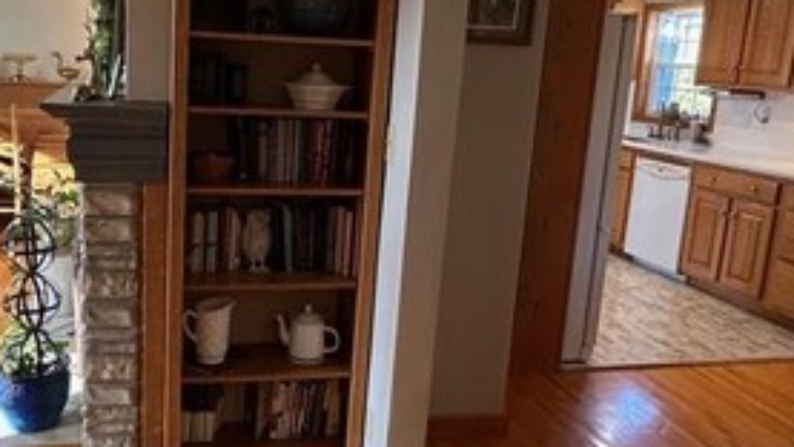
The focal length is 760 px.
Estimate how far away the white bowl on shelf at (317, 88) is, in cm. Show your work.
Opposite edges: (286, 88), (348, 88)
Actual span ≈ 20.4 cm
Span in pixels = 348 - 286 = 62 px
Depth = focal length * actual span / span in pixels = 760 * 20.4 / 62 = 250.1 cm
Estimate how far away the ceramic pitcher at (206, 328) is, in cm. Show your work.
Opposite edges: (209, 299), (209, 367)
Actual span ≈ 23.1 cm
Span in pixels = 367 - 299 = 68 px
Depth = focal length * actual span / span in pixels = 760 * 23.1 / 68 = 258.2 cm
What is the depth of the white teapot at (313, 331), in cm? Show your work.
Opposite edges: (297, 311), (323, 362)
Actual span ≈ 19.9 cm
Span in pixels = sqrt((323 - 297)^2 + (362 - 311)^2) = 57 px
Depth = focal length * actual span / span in pixels = 760 * 19.9 / 57 = 265.3 cm
